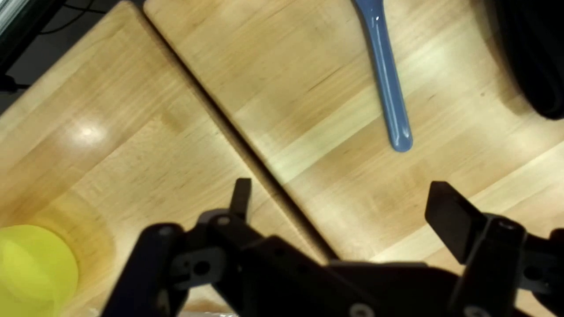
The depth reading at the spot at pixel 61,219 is 13 inches.
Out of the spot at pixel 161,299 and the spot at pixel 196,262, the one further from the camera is the spot at pixel 196,262.
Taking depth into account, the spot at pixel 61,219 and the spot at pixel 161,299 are 13 inches apart.
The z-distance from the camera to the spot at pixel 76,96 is 12 inches.
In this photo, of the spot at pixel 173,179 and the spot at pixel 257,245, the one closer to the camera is the spot at pixel 257,245.
